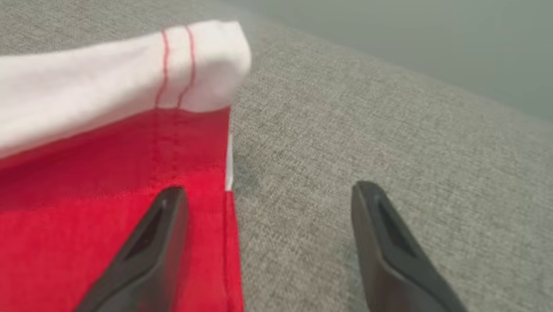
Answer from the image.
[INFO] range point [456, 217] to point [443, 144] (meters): 0.03
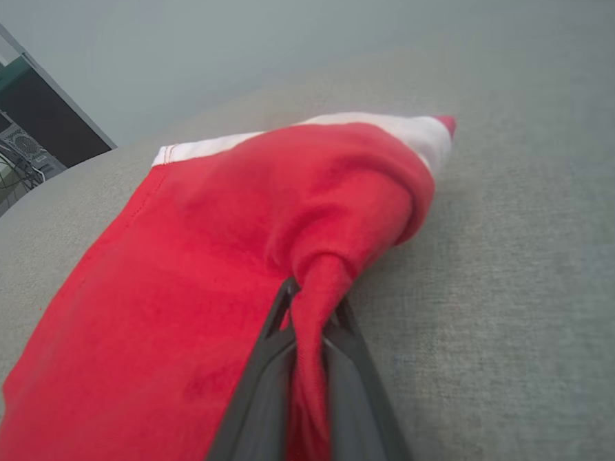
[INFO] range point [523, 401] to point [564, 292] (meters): 0.04
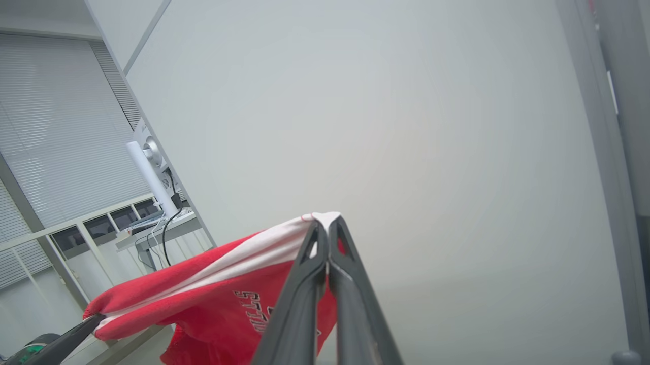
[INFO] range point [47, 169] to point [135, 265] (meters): 0.78
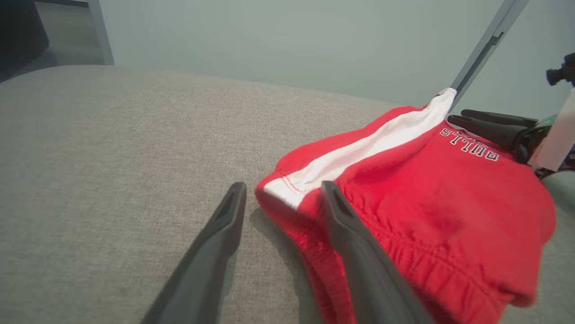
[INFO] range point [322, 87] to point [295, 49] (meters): 0.13
